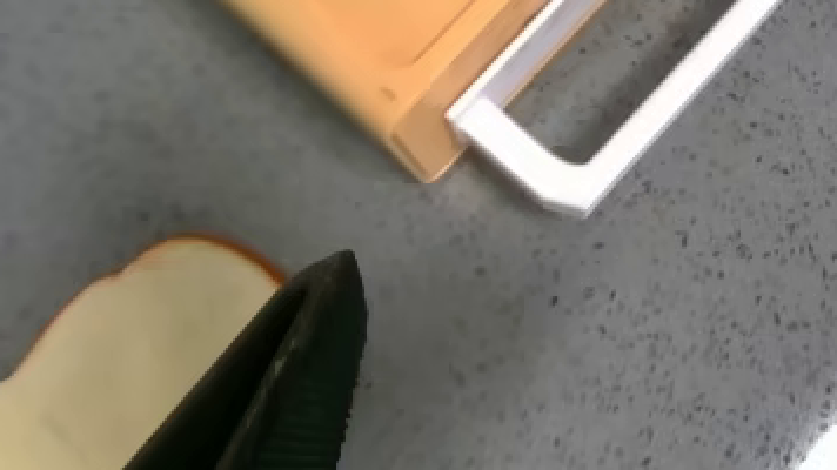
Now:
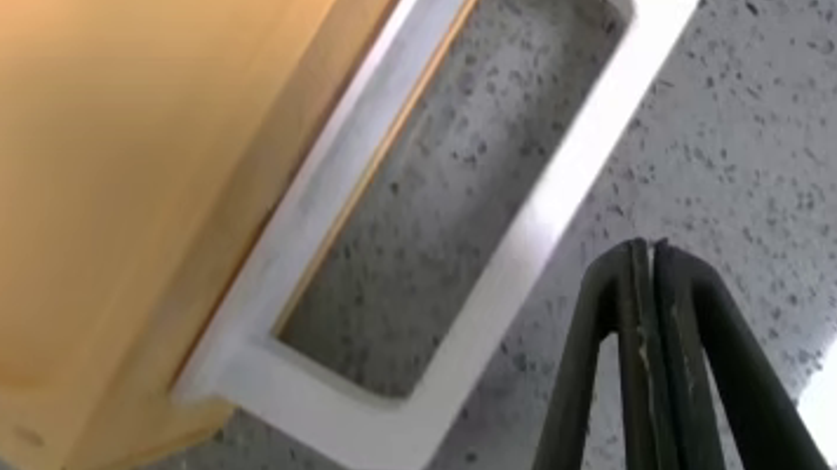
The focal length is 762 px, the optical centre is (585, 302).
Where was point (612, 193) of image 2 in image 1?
[732, 84]
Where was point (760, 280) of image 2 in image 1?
[825, 165]
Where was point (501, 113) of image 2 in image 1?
[666, 16]
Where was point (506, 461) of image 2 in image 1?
[622, 254]
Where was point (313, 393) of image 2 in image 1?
[527, 144]
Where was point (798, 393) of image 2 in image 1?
out of view
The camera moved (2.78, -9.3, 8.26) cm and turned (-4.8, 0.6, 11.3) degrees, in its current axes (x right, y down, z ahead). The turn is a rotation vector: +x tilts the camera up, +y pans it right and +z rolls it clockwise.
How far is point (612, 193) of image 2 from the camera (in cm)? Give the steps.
In image 1: (732, 84)
Lens distortion: small
With the camera's turn undone = (732, 84) rotated by (4.8, -0.6, -11.3) degrees = (675, -11)
Parallax in y = -11 - 193 = -204 px
Pixels from centre = -11 - 302 = -313 px
Depth = (focal length · move down - pixels from centre · move ahead) / parallax = (762 · (-9.3) - (-313) · 8.26) / (-204) = (-7086.6 - (-2585.38)) / (-204) = -4501.22 / (-204) = 22.1 cm
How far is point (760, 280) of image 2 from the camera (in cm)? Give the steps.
In image 1: (825, 165)
Lens distortion: small
With the camera's turn undone = (825, 165) rotated by (4.8, -0.6, -11.3) degrees = (783, 54)
Parallax in y = 54 - 280 = -226 px
Pixels from centre = 54 - 302 = -248 px
Depth = (focal length · move down - pixels from centre · move ahead) / parallax = (762 · (-9.3) - (-248) · 8.26) / (-226) = (-7086.6 - (-2048.48)) / (-226) = -5038.12 / (-226) = 22.3 cm
